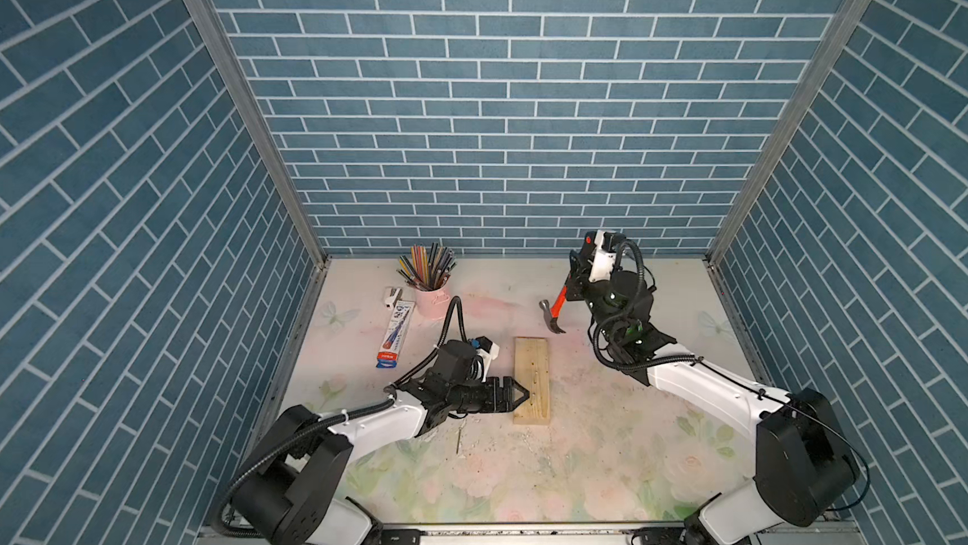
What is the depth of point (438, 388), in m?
0.704
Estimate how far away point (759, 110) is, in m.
0.937
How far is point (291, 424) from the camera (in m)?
0.467
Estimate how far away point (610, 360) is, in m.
0.662
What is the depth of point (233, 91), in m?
0.863
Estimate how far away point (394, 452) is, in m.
0.873
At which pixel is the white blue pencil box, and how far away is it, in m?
(389, 351), 1.012 m
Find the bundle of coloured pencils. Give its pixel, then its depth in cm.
(423, 268), 104.4 cm
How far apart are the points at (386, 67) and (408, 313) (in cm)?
56.6
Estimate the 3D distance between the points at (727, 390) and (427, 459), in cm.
60.0
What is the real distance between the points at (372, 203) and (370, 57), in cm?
37.7
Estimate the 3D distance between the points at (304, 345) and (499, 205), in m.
0.622
